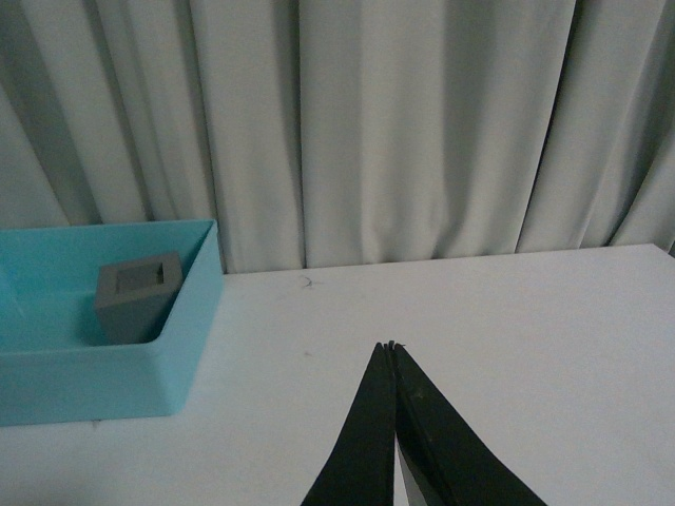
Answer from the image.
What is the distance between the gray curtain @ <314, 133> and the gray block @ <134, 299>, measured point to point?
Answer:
approx. 11.1 inches
